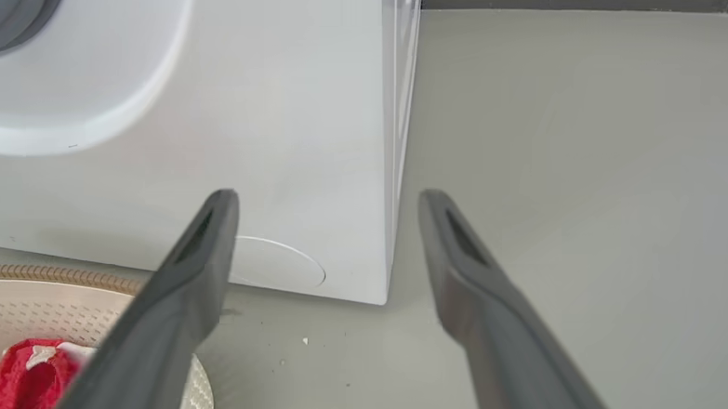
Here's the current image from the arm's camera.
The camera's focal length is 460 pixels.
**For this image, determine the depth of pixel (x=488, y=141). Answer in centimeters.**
Estimated at 63.6 cm.

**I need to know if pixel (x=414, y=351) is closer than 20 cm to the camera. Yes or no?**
no

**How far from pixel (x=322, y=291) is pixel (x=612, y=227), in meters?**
Close to 0.341 m.

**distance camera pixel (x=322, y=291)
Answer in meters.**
Maybe 0.466 m.

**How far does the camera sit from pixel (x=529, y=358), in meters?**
Depth: 0.074 m.

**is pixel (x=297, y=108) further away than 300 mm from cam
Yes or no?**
no

